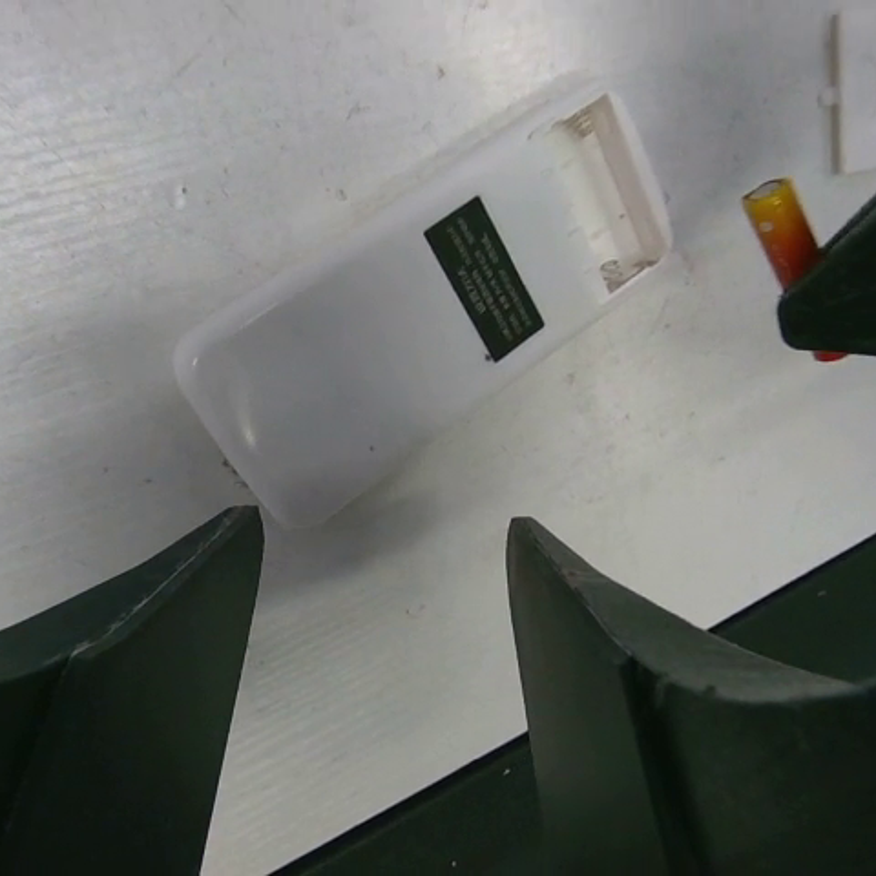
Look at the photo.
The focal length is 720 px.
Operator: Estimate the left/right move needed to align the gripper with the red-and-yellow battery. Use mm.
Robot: From here, 82 millimeters right.
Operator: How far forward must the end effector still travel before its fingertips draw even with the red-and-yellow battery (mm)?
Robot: Approximately 53 millimeters.
